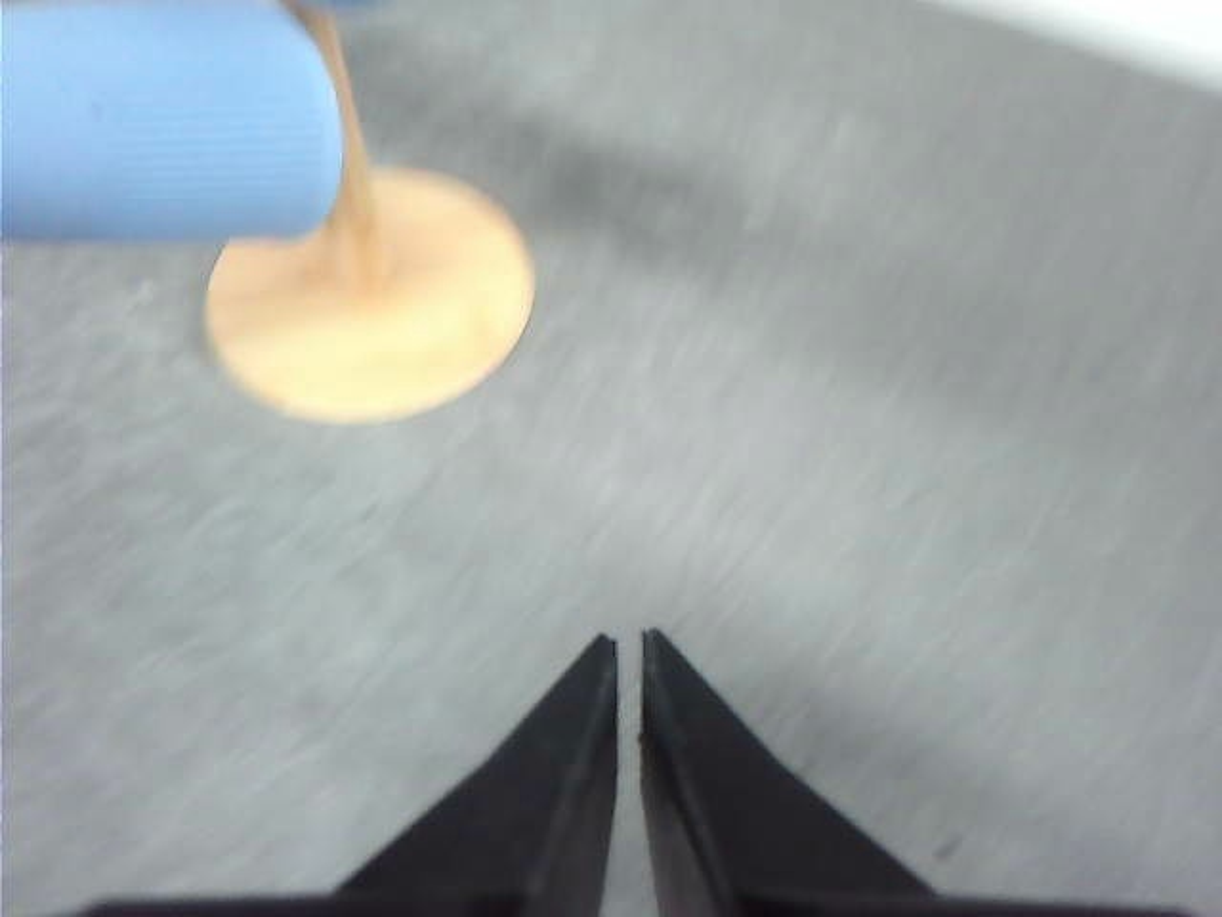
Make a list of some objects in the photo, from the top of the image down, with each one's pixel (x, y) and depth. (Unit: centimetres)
1. blue cylinder: [123, 119]; 23.0 cm
2. wooden stand: [415, 287]; 40.6 cm

